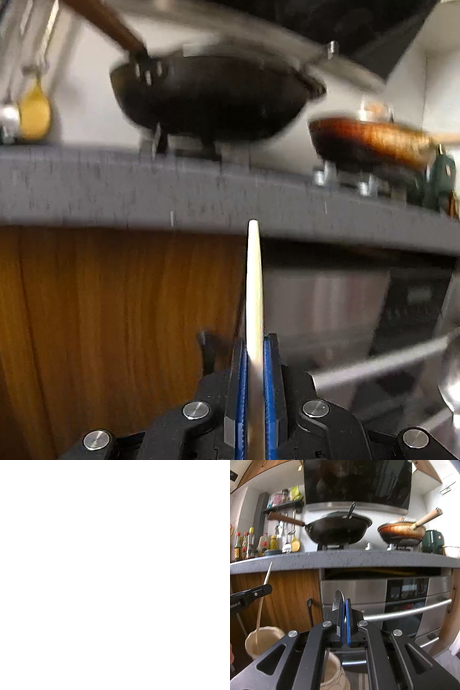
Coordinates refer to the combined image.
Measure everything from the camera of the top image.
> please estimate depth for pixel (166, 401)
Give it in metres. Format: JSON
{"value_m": 0.272}
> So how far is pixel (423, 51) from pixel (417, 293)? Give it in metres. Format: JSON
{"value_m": 1.275}
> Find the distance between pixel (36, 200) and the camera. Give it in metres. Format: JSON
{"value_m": 0.176}
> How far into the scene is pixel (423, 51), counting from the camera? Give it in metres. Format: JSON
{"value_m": 1.089}
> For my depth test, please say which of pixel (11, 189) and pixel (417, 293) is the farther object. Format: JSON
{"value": "pixel (417, 293)"}
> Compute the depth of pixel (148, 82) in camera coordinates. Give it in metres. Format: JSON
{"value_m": 0.406}
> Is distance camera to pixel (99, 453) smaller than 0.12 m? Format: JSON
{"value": true}
